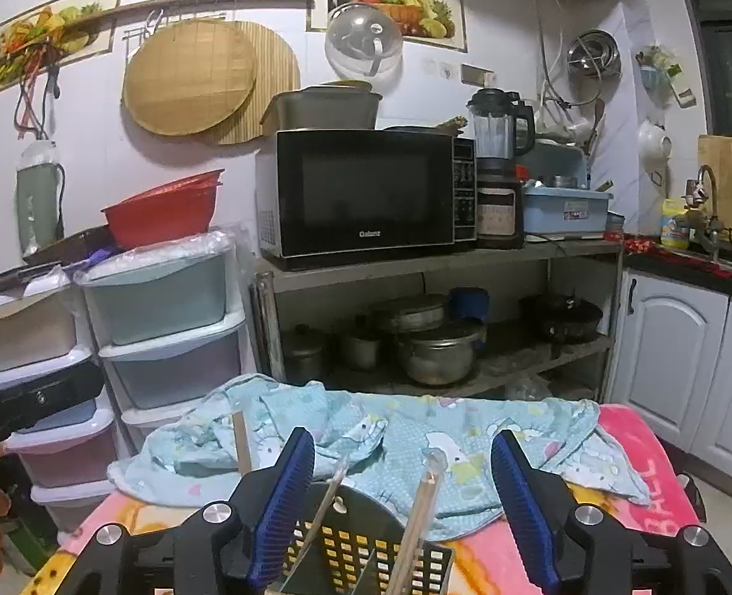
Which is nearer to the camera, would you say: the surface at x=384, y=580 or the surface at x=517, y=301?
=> surface at x=384, y=580
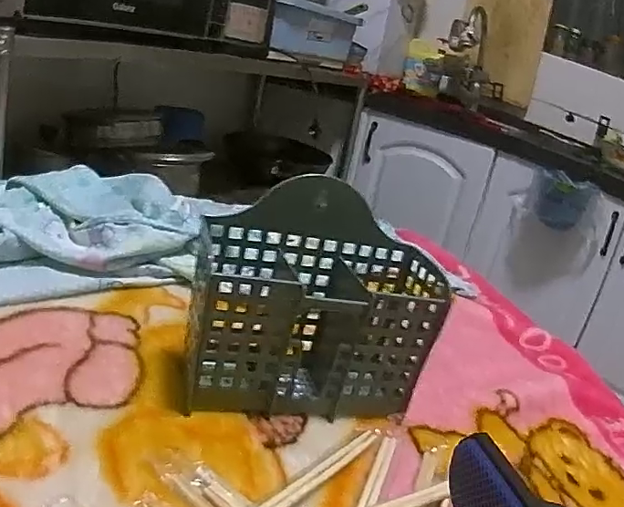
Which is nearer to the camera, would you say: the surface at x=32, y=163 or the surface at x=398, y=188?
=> surface at x=32, y=163
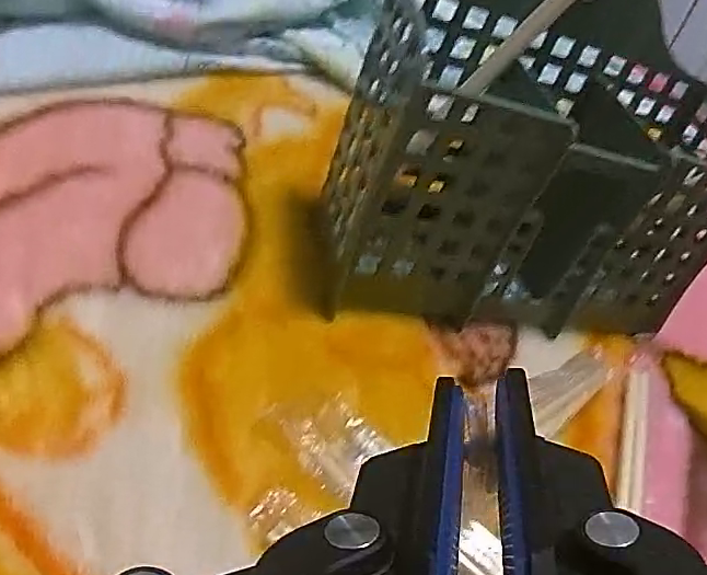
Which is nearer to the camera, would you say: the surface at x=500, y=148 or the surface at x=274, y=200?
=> surface at x=500, y=148
